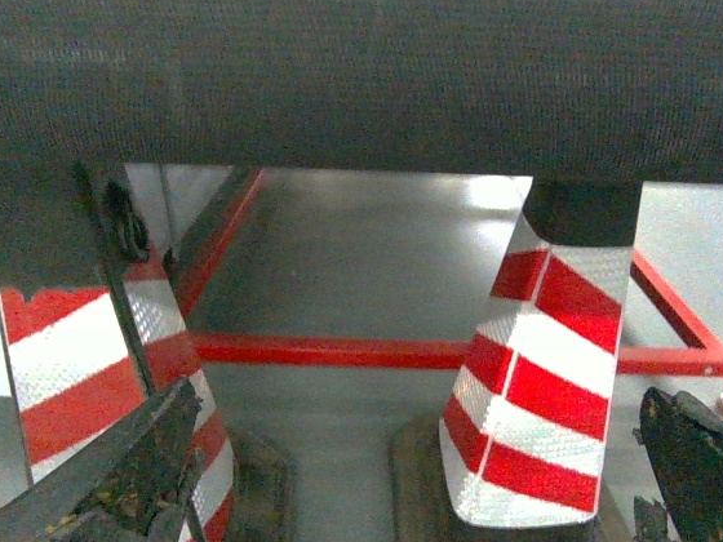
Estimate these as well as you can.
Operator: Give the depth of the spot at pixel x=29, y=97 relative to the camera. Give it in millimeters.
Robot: 158mm
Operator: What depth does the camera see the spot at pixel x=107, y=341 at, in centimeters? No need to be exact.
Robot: 49cm
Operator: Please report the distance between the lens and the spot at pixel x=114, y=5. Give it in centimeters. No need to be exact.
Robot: 14cm
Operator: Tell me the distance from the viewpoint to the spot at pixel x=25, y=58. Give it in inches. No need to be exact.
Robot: 6in
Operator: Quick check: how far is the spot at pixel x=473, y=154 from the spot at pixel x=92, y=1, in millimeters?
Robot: 117mm
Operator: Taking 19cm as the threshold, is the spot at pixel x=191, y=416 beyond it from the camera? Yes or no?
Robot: No
